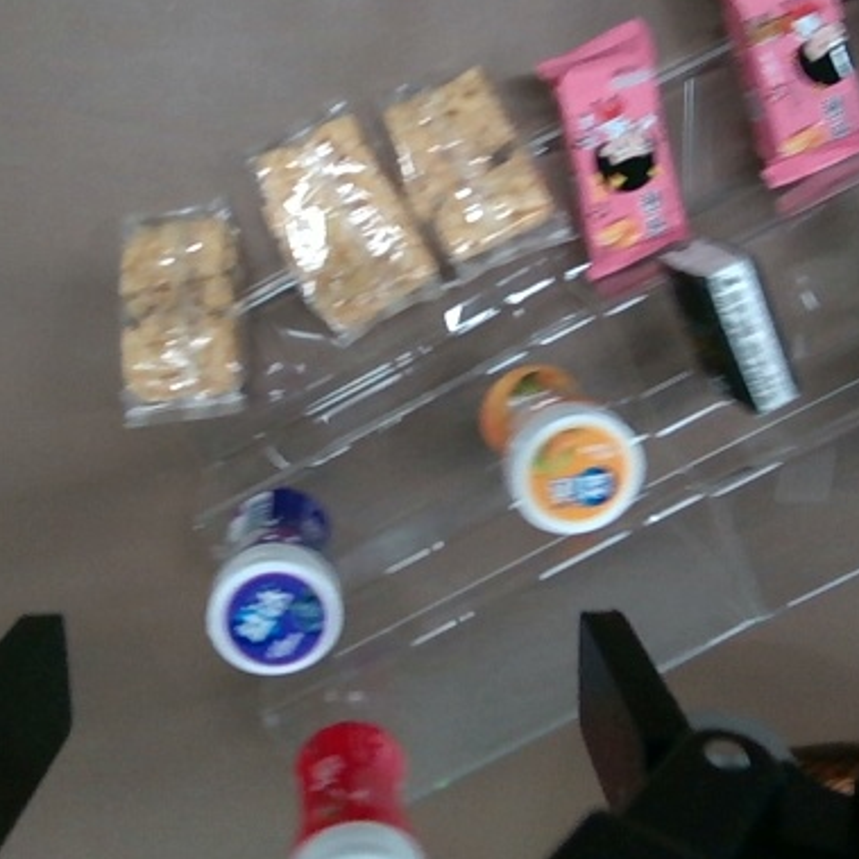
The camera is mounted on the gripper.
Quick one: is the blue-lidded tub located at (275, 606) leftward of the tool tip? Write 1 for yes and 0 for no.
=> 1
